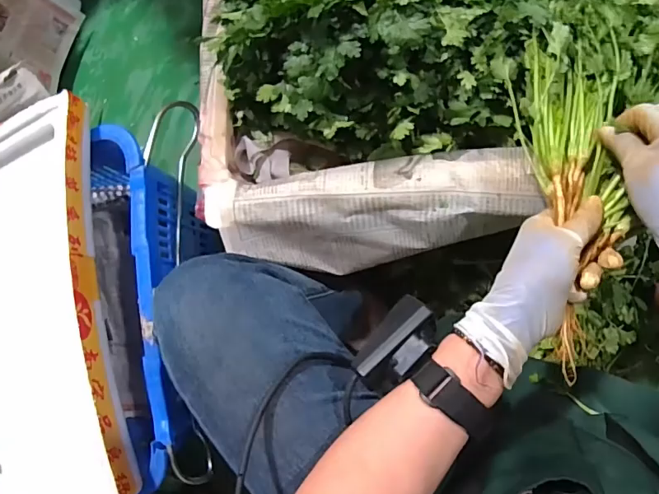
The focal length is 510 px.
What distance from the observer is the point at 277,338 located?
0.366 metres

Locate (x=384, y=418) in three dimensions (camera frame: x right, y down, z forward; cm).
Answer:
(3.3, 11.3, 32.3)

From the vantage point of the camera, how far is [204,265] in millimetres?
376

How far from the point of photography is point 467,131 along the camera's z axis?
1.509 ft

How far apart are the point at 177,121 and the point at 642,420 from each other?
90.3 cm

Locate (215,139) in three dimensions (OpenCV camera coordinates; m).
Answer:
(-0.120, -0.108, 0.500)

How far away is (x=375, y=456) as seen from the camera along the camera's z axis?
1.022 feet

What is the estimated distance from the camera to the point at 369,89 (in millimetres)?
444

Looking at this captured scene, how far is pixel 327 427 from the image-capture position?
1.186 feet

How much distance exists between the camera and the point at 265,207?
0.485m

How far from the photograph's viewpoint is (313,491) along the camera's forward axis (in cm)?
30.6

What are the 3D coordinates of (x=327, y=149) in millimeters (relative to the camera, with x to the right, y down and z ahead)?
(-5, -100, 520)

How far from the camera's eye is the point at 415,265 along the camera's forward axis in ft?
2.262
